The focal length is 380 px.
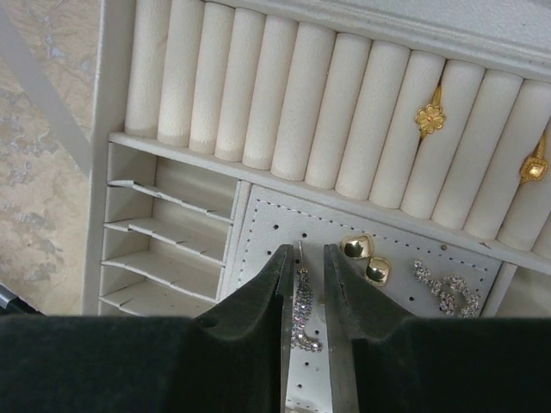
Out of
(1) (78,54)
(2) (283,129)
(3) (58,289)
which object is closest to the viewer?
(2) (283,129)

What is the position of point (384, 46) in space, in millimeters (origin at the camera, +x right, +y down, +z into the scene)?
(39, -57, 131)

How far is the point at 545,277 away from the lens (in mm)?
156

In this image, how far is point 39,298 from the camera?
1.045 feet

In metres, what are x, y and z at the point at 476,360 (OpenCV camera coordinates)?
(0.017, 0.013, 0.030)

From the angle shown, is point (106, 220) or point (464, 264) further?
point (106, 220)

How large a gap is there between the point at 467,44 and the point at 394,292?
9.3 cm

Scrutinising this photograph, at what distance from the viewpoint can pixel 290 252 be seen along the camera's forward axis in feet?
0.43

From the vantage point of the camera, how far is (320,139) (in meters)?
0.15

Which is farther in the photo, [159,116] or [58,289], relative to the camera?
[58,289]

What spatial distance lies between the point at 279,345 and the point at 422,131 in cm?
9.4

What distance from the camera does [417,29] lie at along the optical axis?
4.59 inches

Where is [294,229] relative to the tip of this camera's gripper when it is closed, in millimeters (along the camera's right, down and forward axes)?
(-5, -8, 4)

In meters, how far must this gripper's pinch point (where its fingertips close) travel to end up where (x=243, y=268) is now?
0.03

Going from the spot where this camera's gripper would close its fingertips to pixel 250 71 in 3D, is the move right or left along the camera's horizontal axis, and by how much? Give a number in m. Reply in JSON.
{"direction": "left", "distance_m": 0.022}

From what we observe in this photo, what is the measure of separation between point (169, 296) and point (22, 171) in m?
0.17

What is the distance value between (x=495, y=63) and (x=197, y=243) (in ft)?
0.47

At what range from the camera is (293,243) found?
15.4cm

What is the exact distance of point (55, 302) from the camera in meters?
0.31

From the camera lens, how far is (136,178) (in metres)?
0.18

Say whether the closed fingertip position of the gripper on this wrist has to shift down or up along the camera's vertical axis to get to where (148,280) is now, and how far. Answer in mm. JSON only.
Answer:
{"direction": "down", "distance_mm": 23}

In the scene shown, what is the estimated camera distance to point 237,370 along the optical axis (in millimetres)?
50

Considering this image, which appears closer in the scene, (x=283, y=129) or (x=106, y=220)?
(x=283, y=129)

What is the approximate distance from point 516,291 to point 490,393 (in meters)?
0.16

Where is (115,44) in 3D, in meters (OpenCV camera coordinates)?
(-0.061, -0.063, 0.151)

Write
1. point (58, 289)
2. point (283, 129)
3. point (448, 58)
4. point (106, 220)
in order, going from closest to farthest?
point (448, 58) → point (283, 129) → point (106, 220) → point (58, 289)
